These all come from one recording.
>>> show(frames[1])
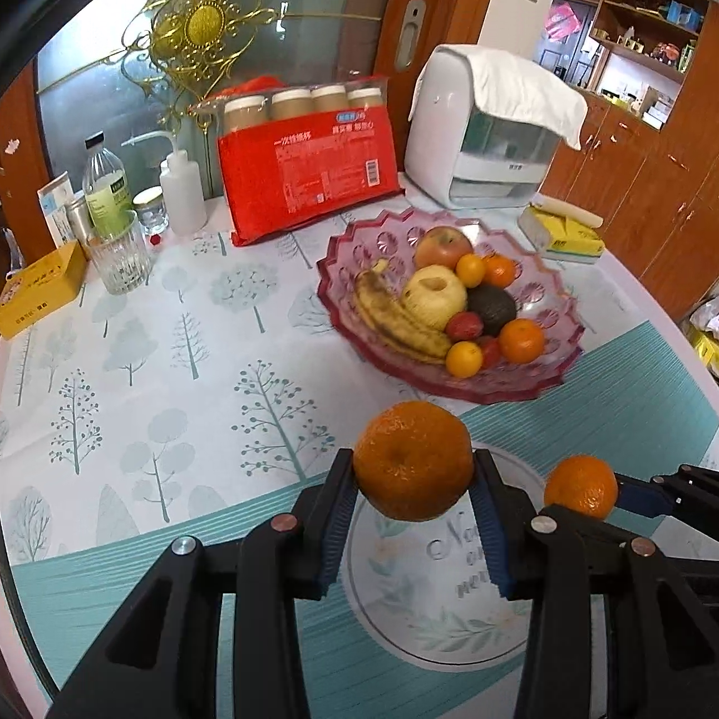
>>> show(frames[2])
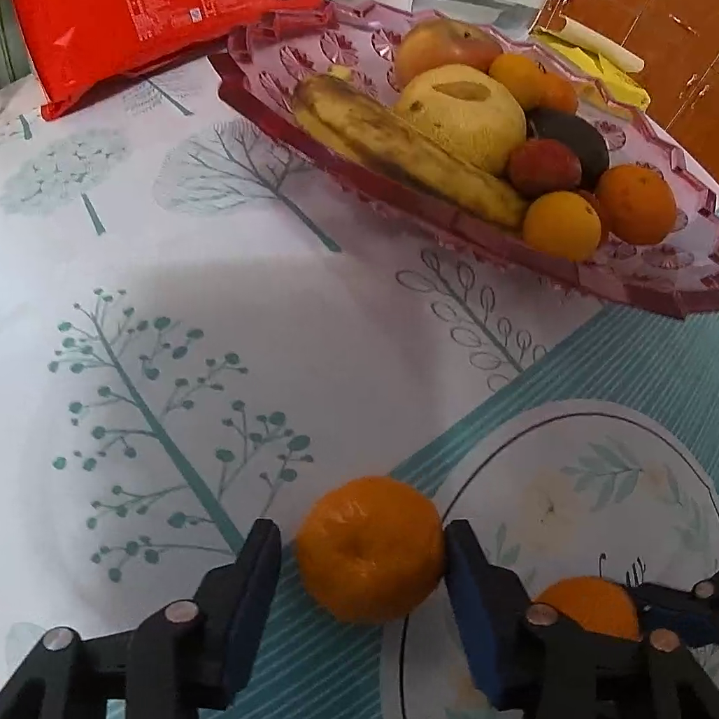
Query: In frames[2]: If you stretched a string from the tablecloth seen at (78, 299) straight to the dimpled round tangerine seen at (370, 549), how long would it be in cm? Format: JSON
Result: {"answer_cm": 15}
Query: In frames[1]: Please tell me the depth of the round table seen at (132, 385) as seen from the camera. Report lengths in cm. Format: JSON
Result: {"answer_cm": 27}
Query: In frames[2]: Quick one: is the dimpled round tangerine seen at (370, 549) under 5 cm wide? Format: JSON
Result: {"answer": true}
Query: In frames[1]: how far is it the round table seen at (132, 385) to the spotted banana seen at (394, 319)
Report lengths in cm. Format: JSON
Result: {"answer_cm": 28}
